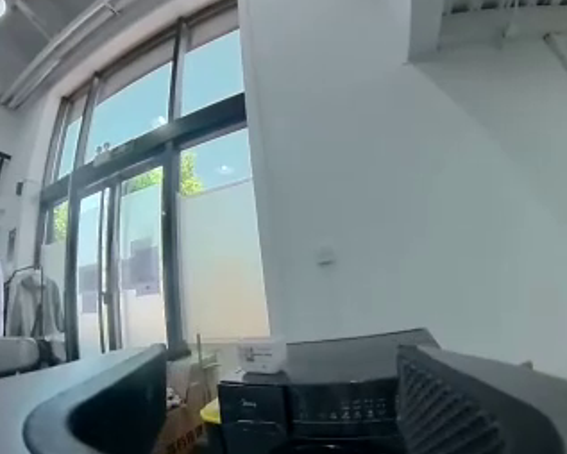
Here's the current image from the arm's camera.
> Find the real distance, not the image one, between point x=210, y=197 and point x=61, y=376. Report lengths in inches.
92.1
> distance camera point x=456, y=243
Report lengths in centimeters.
130.6
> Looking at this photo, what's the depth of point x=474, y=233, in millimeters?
1283
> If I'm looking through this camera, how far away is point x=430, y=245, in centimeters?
135.1
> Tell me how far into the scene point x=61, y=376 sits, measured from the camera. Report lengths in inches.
2.1
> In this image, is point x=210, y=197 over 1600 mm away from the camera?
yes
